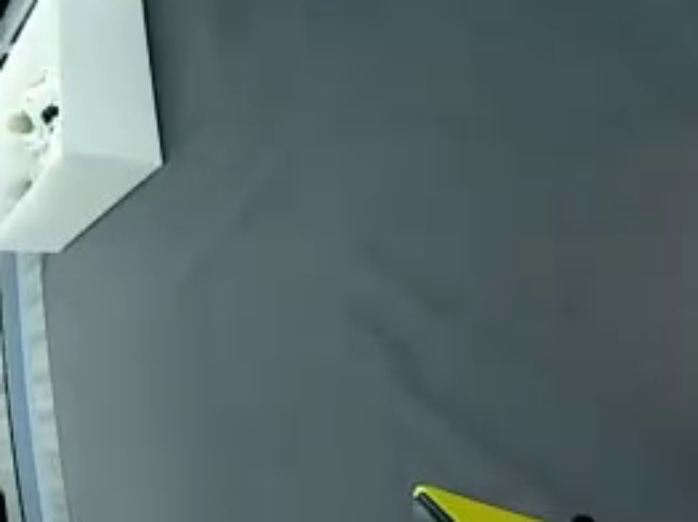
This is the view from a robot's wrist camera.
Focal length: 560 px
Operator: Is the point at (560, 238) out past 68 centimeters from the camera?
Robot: no
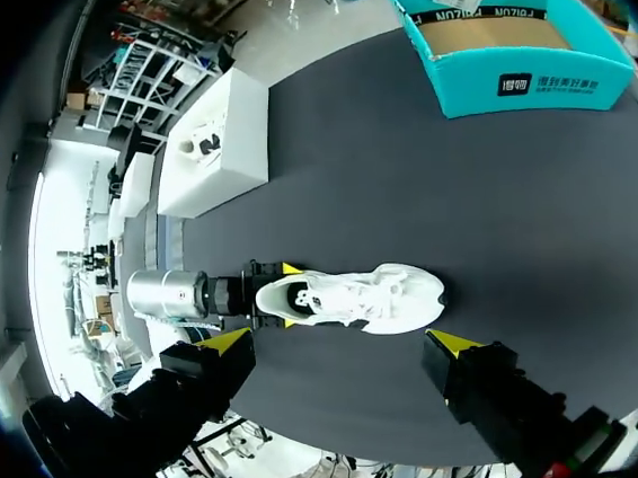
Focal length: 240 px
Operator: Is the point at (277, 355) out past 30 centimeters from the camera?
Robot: yes
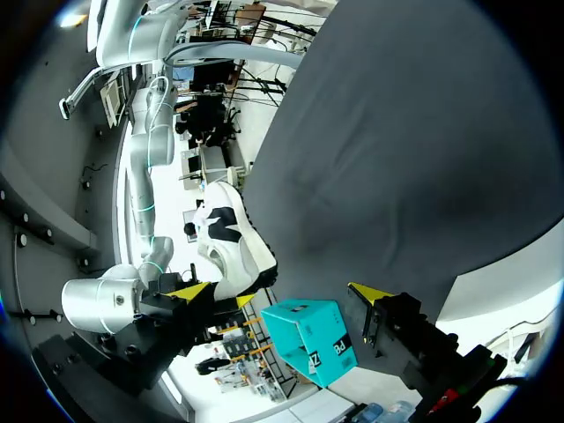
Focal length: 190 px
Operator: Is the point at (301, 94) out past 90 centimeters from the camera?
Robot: no
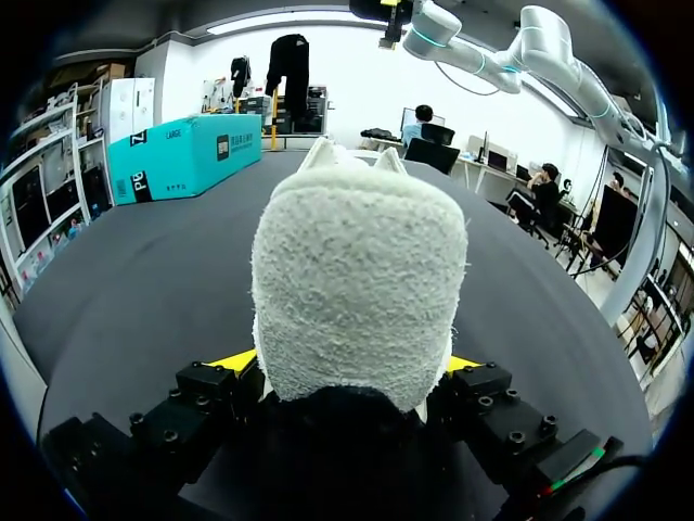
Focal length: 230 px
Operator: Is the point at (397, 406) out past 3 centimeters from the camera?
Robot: yes
